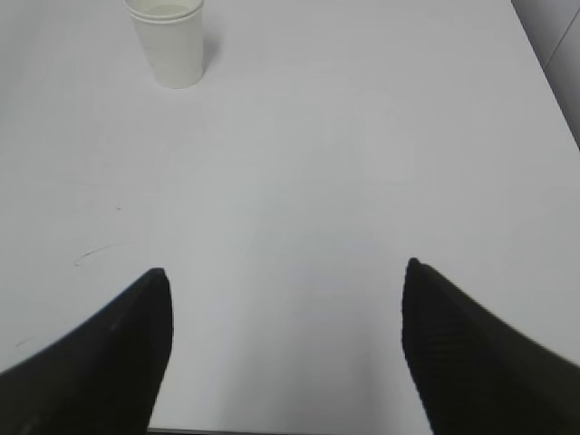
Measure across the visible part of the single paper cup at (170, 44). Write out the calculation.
Real span ≈ 6.2 cm
Opposite edges: (141, 44), (203, 44)
Apparent span = 203 − 141 = 62 px
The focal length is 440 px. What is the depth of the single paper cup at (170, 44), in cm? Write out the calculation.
Depth = focal length × real span ÷ apparent span = 440 × 6.2 ÷ 62 = 44.0 cm
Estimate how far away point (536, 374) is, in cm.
7.1
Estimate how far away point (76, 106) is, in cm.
44.7
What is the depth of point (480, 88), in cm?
50.9
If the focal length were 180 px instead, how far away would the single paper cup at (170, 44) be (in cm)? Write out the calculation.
Depth = focal length × real span ÷ apparent span = 180 × 6.2 ÷ 62 = 18.0 cm
